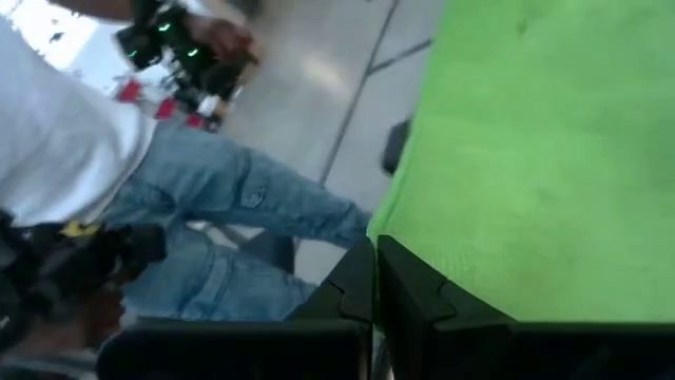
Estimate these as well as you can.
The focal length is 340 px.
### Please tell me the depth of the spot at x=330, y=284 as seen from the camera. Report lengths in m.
I'd estimate 0.072 m.

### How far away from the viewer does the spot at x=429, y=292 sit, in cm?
It's roughly 6.8 cm from the lens.

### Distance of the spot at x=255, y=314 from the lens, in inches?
About 21.8 in.

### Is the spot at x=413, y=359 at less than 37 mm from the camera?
No

